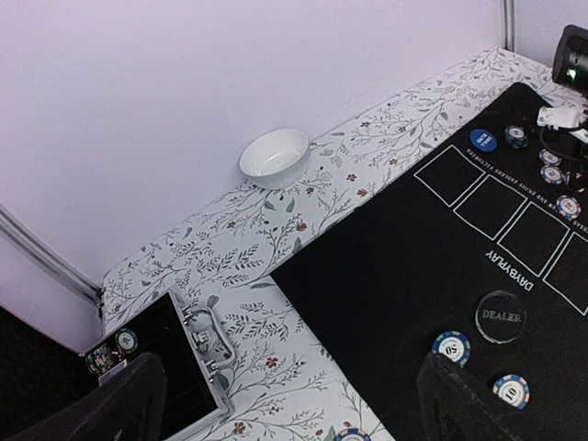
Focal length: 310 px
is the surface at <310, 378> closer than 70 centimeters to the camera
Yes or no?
yes
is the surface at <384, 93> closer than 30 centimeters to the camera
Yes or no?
no
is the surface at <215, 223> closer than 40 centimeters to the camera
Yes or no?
no
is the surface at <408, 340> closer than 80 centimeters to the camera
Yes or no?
yes
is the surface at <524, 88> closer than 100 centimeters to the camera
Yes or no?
yes
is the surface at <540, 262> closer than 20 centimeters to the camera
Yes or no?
no
